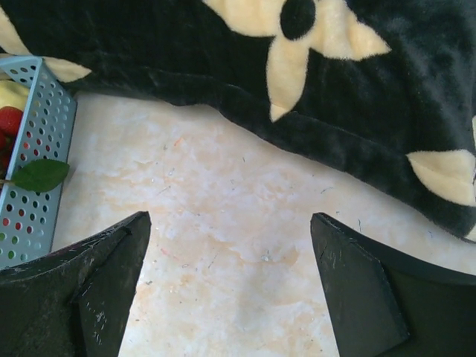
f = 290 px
### If a right-to-left scan line sweeps across the photo, does it pass the gripper before or after the red strawberry @ x=10, y=115?
Before

### If a hand at the photo's centre reaches for the light blue basket @ x=28, y=213, does it go left or right?
Left

### If this photo were printed and then turned round through a full circle, which side would the red strawberry @ x=10, y=115 be on, left or right?
Left

